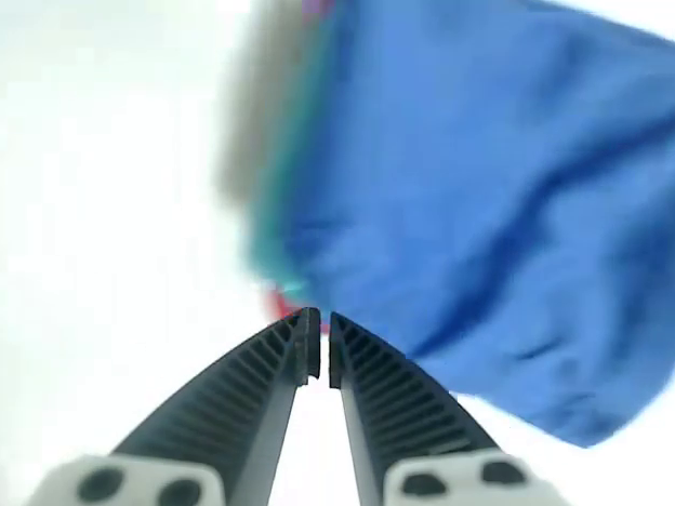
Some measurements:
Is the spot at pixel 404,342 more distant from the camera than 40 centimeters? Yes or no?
no
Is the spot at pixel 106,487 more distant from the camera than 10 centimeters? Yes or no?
no
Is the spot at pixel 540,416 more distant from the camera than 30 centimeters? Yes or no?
no
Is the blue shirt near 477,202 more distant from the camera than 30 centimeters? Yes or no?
no
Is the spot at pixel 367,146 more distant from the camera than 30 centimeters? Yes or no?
no
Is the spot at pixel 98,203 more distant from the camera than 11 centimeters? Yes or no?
yes
